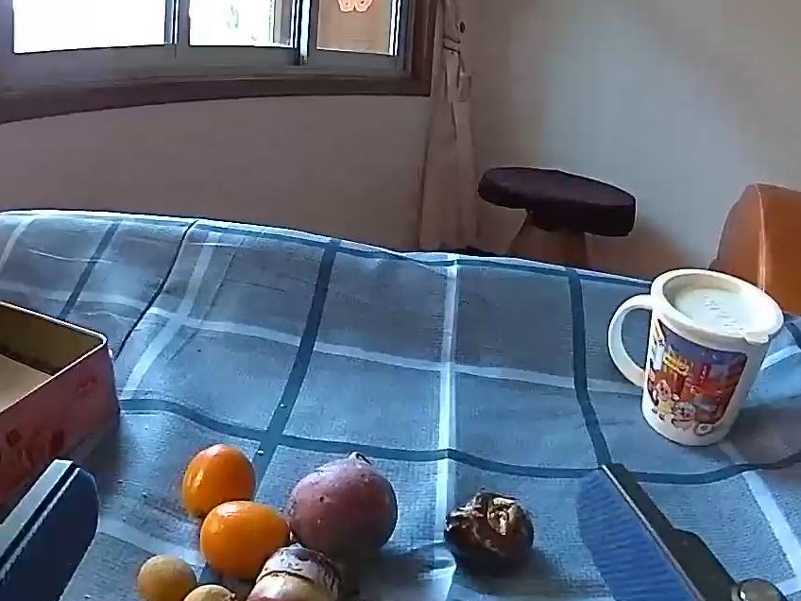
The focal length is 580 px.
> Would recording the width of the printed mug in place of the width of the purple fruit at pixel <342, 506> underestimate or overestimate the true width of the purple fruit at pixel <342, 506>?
Overestimate
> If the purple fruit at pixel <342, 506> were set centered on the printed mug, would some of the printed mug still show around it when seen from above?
Yes
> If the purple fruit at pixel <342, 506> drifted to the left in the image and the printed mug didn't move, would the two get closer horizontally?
No
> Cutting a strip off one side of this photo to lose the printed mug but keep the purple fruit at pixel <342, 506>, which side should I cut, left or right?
Right
